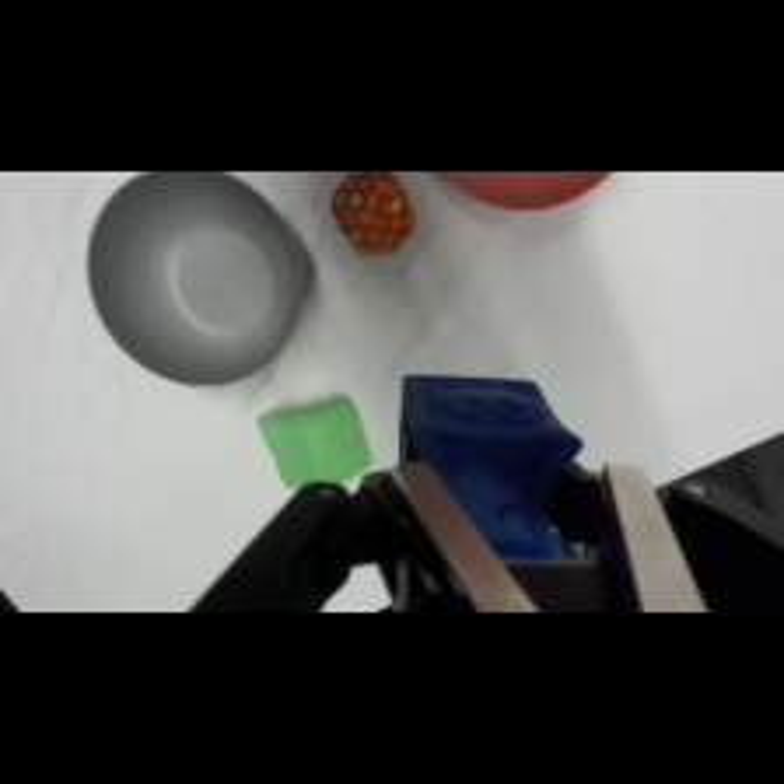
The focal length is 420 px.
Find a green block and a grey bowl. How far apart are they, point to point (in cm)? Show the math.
Green block: at (323, 442), depth ≈ 39.7 cm
Grey bowl: at (194, 274), depth ≈ 39.8 cm
Difference in the image plane ≈ 20.0 cm
Depth difference = 39.8 − 39.7 = 0.1 cm
Straight-line distance = √(difference in the image plane² + depth difference²) = √(20.0² + 0.1²) = 20.0 cm
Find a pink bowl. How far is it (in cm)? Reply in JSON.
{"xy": [498, 190], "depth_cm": 36.4}
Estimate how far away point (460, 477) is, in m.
0.13
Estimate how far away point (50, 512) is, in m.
0.46
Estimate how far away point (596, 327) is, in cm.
41.0
